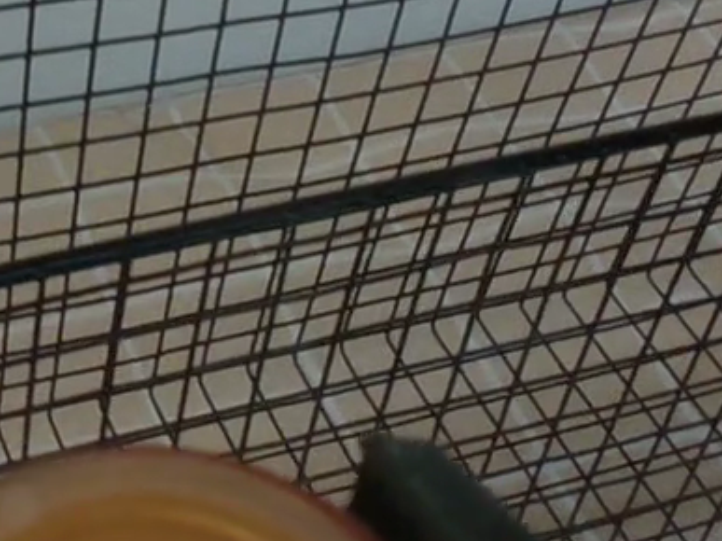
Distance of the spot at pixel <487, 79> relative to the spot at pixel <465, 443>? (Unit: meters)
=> 0.162 meters
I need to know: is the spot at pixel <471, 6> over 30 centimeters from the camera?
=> yes
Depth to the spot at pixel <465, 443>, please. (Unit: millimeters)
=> 472 millimeters
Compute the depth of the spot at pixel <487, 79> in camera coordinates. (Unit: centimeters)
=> 58.9 centimeters
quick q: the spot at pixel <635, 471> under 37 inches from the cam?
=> yes
